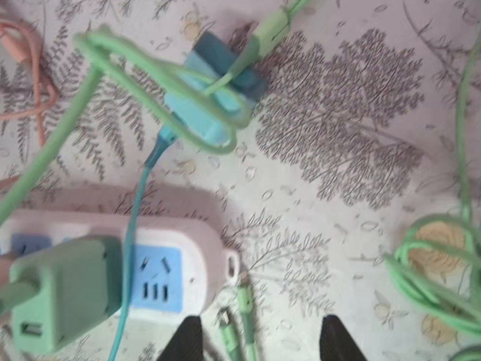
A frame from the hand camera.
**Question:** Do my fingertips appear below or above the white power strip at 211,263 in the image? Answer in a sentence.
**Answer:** In the image, the fingertips are below the white power strip at 211,263.

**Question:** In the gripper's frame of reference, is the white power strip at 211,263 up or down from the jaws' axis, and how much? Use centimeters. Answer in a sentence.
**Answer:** For the arm to point straight at the white power strip at 211,263, its up/down shift in the gripper frame is 4.3 cm down.

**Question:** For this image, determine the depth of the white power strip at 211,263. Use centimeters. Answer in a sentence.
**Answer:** The white power strip at 211,263 sits about 17.7 cm away.

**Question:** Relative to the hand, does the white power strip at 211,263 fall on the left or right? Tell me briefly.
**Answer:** Confirmed: left.

